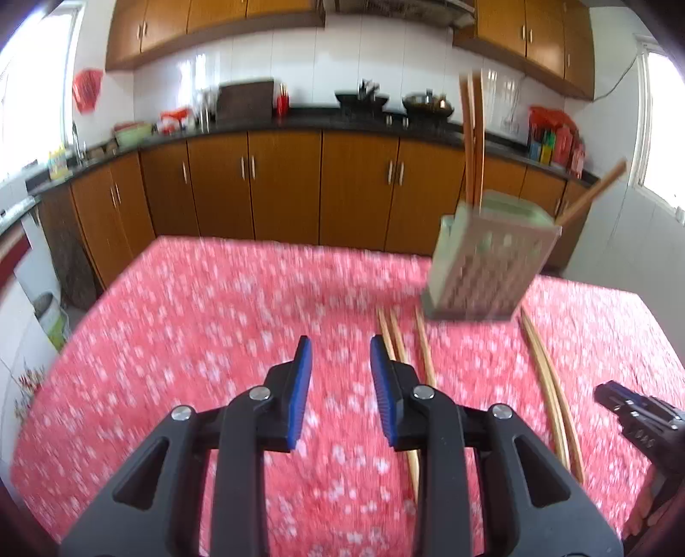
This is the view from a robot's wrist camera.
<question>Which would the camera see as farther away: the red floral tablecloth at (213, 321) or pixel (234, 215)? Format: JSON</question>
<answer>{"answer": "pixel (234, 215)"}</answer>
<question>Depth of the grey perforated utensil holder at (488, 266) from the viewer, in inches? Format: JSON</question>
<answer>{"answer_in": 9.4}</answer>
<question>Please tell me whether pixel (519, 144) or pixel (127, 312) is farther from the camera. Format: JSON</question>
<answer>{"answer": "pixel (519, 144)"}</answer>
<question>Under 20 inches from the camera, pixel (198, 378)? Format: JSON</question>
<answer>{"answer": true}</answer>
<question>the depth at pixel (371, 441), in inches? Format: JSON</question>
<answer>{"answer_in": 7.0}</answer>
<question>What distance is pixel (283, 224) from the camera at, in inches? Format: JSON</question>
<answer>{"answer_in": 55.6}</answer>
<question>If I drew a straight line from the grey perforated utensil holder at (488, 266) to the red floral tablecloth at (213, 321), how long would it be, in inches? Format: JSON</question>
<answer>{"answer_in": 11.7}</answer>
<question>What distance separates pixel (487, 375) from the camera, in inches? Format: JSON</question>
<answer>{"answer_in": 9.0}</answer>
